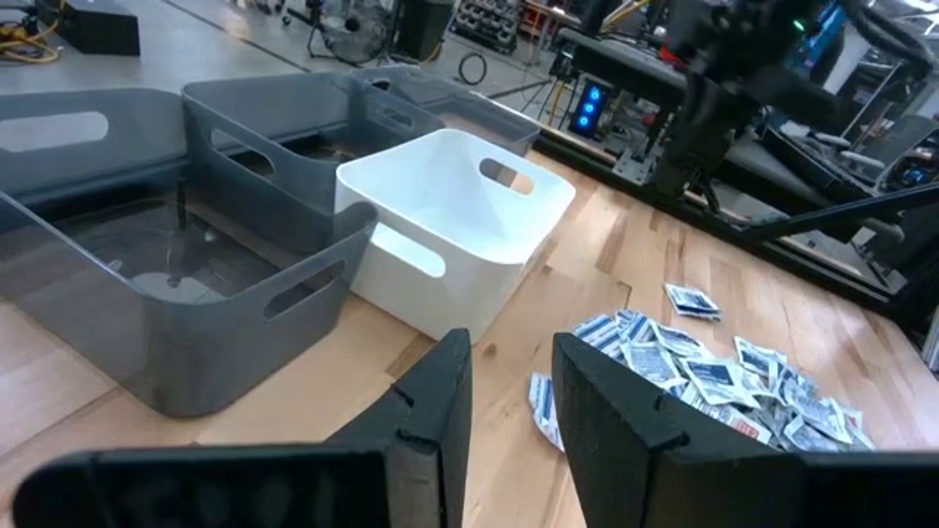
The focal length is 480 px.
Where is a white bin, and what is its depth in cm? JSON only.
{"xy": [464, 229], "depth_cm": 47.8}
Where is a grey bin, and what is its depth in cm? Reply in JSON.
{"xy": [173, 264], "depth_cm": 33.6}
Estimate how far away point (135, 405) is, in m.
0.245
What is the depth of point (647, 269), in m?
0.563
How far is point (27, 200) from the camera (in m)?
0.311
